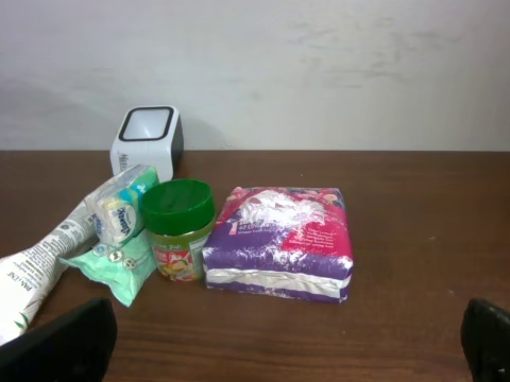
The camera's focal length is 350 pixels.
(1) To pick up the green lid, how wide is it across (m)? Leave out the unit.
Solution: 0.062
(2) depth of the green lid
[m] Leave out the unit.
Solution: 0.308
